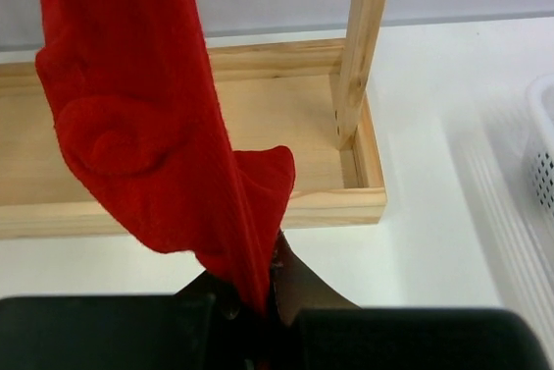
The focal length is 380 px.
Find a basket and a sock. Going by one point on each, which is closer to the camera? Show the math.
Basket: pixel (546, 94), depth ≈ 35.9 cm
Sock: pixel (174, 207), depth ≈ 8.7 cm
Comparison: 8.7 < 35.9
Closer: sock
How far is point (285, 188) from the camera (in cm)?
12.6
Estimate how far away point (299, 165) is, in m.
0.448
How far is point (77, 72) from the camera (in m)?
0.079
